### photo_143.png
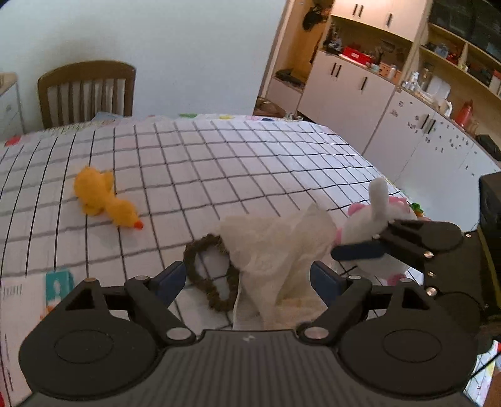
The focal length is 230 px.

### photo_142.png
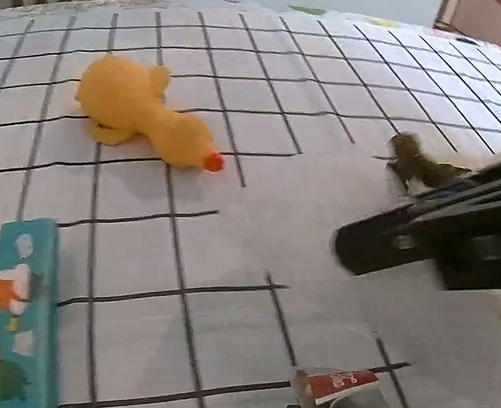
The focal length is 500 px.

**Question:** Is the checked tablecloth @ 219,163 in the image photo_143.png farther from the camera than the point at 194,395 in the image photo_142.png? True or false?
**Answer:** True

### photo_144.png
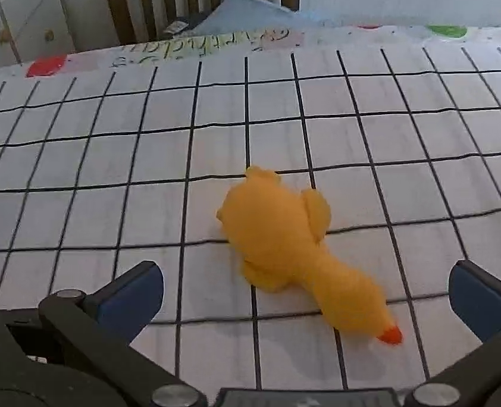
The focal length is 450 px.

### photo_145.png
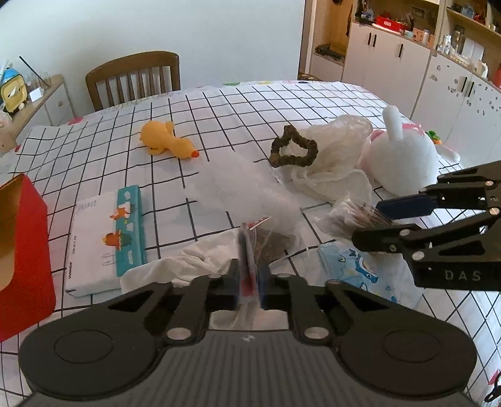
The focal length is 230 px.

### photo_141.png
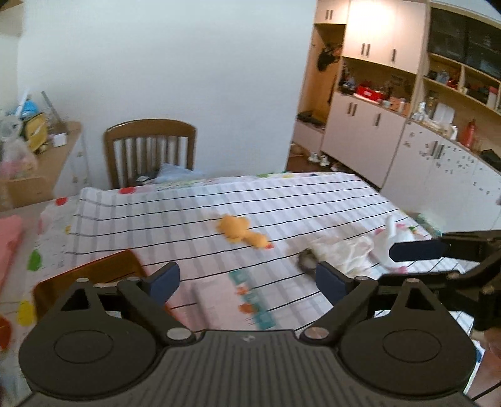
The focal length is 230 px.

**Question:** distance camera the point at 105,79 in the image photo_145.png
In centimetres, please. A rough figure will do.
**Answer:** 81

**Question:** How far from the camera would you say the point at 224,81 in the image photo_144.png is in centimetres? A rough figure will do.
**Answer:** 34

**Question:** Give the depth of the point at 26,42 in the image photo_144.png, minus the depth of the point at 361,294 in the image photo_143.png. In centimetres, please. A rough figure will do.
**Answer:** 69

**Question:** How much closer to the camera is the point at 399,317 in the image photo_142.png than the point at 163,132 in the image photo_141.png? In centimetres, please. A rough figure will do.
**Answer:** 82

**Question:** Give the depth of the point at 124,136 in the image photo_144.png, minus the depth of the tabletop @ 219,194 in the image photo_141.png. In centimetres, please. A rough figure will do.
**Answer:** -28

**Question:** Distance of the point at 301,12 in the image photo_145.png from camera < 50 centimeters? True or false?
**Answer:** False

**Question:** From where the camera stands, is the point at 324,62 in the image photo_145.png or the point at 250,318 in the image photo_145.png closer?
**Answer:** point at 250,318 in the image photo_145.png

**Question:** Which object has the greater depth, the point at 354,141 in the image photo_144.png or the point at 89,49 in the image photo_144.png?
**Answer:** point at 89,49 in the image photo_144.png

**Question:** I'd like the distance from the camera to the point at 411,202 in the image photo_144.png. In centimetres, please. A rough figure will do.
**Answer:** 25

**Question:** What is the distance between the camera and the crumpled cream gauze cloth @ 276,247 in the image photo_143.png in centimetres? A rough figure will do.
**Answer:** 20

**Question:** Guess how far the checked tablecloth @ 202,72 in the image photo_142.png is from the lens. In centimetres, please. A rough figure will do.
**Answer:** 36

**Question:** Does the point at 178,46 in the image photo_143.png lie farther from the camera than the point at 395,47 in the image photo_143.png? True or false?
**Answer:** False

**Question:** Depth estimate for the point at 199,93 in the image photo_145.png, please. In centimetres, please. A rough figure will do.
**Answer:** 47

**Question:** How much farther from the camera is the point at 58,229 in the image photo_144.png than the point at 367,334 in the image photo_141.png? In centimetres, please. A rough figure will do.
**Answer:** 21

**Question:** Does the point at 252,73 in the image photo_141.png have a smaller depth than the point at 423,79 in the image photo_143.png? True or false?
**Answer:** True

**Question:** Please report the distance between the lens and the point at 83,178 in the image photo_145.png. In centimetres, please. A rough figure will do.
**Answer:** 28

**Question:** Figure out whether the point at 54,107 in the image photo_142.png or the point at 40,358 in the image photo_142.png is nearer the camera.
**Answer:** point at 40,358 in the image photo_142.png

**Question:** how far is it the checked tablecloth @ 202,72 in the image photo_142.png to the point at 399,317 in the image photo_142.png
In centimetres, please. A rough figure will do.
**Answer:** 23

